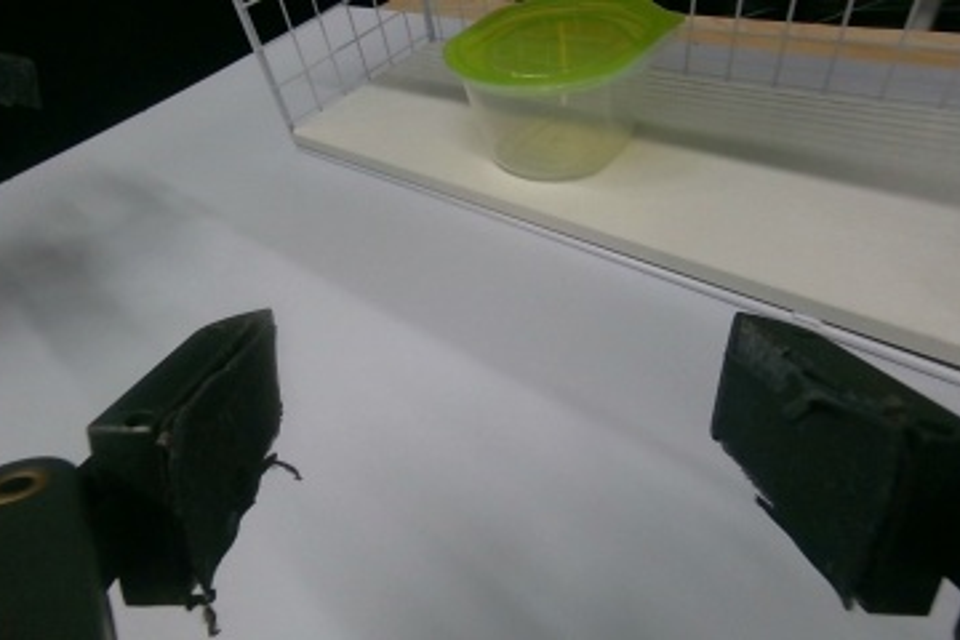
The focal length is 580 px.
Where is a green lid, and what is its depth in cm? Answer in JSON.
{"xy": [556, 46], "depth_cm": 28.2}
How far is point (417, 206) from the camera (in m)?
0.338
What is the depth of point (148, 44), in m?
0.606
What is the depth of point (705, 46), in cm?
38.1
